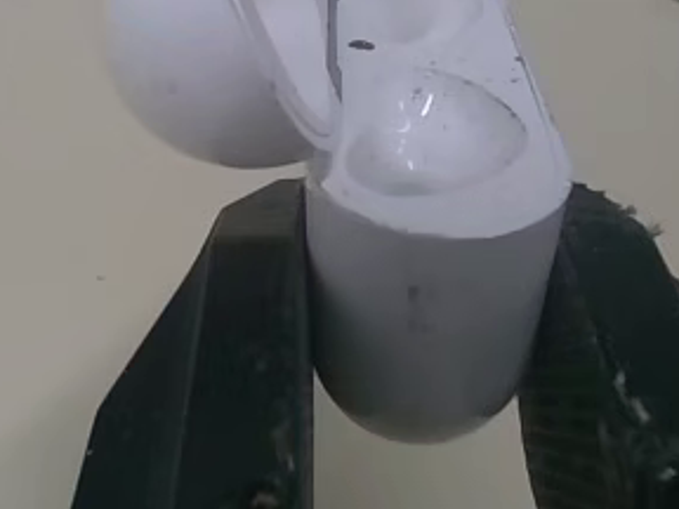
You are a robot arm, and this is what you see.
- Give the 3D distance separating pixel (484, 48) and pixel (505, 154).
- 1.5 cm
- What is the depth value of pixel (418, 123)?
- 7.3 cm
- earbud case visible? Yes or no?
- yes
